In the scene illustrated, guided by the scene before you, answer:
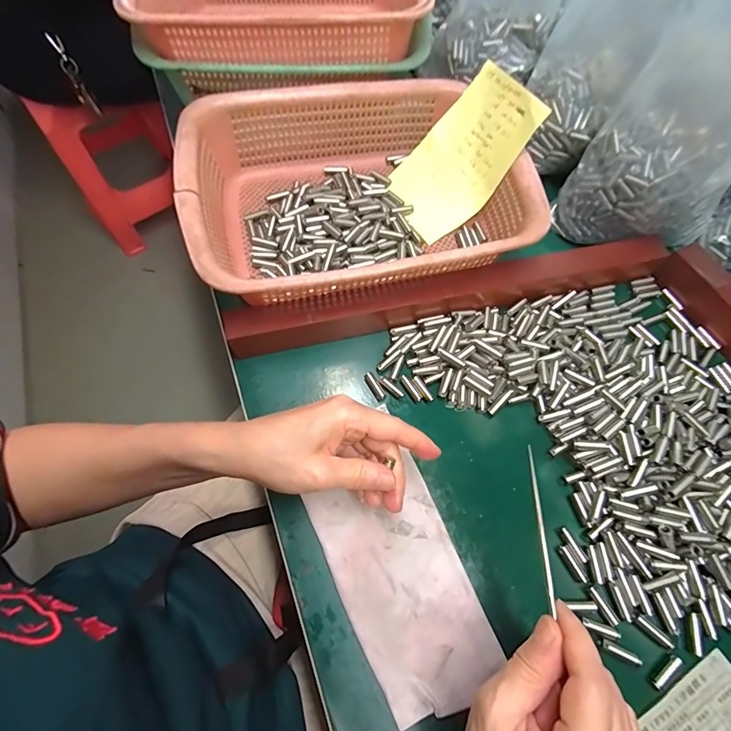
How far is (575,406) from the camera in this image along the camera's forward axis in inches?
12.49

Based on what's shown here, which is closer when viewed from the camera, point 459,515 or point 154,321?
point 459,515

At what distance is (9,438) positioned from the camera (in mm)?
271

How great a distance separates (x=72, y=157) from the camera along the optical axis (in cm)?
100.6

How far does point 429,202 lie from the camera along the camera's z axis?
1.364ft

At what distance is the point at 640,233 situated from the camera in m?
0.368

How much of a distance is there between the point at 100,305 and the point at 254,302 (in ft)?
4.343

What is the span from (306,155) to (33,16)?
79.7 centimetres

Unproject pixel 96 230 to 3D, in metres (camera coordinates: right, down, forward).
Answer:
(-0.852, -0.427, 1.247)

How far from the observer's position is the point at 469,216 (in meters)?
0.395

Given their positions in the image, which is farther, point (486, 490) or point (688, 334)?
point (688, 334)

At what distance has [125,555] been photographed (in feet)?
1.285

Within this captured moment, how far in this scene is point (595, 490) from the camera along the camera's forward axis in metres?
0.295

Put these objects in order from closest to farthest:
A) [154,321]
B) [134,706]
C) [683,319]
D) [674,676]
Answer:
[134,706]
[674,676]
[683,319]
[154,321]

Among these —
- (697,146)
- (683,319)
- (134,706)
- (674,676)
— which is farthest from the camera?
(683,319)

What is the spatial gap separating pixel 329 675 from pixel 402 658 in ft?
0.156

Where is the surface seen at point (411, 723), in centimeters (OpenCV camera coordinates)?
(2.8, 21.7, 23.8)

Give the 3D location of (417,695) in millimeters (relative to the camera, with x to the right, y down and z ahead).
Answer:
(32, 206, 246)

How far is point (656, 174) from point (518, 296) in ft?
0.460

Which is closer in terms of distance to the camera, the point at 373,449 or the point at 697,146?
the point at 373,449

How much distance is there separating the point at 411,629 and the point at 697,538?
0.208 metres

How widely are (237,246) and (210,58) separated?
0.596ft

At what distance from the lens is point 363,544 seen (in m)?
0.278
